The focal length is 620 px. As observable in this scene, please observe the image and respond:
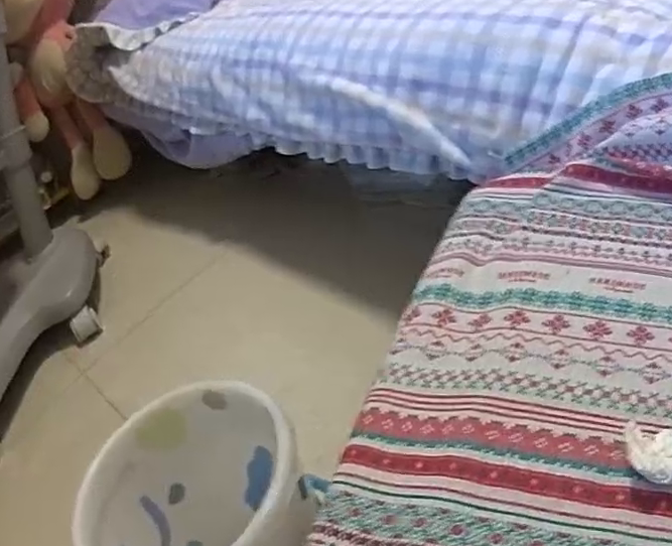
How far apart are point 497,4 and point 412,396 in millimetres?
521

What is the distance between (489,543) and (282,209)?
1093 mm

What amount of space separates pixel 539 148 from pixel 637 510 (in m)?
0.420

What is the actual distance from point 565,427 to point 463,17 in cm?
54.6

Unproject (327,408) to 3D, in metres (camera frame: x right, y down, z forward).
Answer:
(-0.014, 0.185, 0.846)

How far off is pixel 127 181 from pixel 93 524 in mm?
1502

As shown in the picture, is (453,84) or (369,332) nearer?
(453,84)

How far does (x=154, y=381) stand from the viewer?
1015 millimetres

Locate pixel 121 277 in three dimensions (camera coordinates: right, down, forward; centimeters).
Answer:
(-48.4, -0.5, 133.5)

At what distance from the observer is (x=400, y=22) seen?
77.0cm

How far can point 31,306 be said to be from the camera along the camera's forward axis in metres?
1.168

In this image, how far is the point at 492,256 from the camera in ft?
1.594

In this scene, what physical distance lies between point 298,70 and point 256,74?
0.120 meters

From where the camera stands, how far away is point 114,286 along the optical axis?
131.4 cm

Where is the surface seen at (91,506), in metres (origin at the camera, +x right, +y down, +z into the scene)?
(-0.198, 0.166, 0.430)

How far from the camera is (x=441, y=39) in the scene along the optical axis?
70.7 cm

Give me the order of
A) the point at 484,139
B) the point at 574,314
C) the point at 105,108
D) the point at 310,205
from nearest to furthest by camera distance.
the point at 574,314
the point at 484,139
the point at 310,205
the point at 105,108

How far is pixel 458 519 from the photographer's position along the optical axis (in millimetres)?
307

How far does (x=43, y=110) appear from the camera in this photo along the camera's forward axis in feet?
5.075

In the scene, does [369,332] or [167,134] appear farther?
[167,134]

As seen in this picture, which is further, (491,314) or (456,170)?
(456,170)

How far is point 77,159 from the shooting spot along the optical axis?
161.3 cm

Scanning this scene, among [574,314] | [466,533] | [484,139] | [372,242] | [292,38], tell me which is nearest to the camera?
[466,533]
